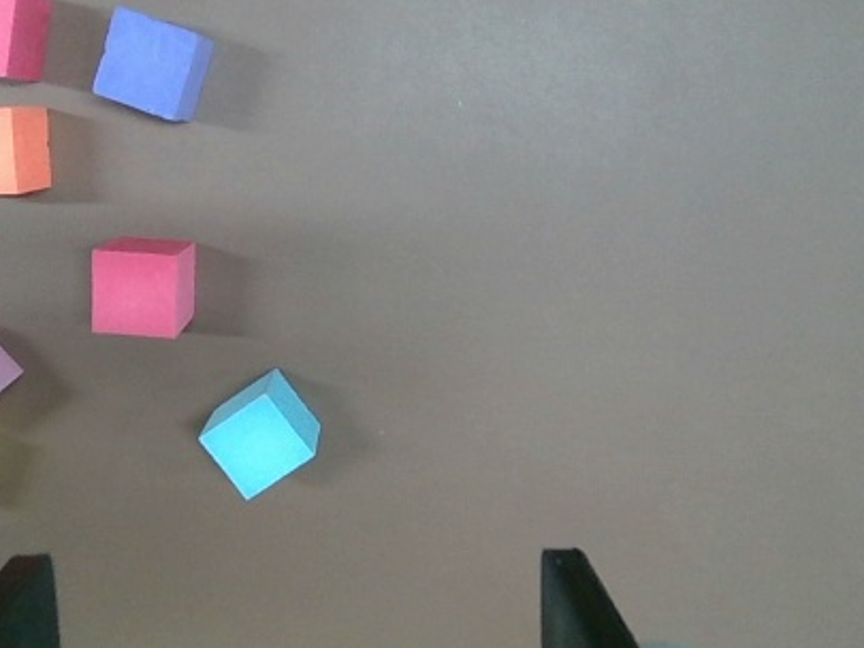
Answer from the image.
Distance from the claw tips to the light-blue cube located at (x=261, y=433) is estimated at 43 centimeters.
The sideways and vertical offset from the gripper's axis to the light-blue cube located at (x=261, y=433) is 5 centimeters to the left and 11 centimeters down.
